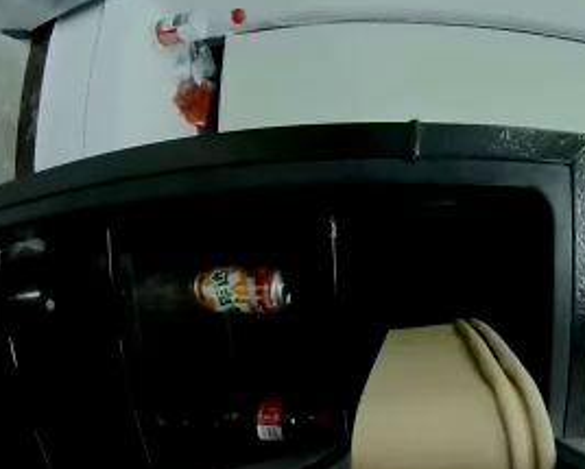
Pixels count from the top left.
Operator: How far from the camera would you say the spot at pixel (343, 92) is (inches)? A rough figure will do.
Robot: 32 in
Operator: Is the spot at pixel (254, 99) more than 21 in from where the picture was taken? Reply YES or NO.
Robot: YES
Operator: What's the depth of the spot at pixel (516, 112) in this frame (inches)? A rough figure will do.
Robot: 26 in
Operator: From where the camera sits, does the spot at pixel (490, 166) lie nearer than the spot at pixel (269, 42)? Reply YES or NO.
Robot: YES
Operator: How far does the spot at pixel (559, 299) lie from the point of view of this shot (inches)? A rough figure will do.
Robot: 6 in
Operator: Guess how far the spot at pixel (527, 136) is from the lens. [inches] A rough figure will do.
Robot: 6 in
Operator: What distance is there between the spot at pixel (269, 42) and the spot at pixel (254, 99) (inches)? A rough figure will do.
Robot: 6 in
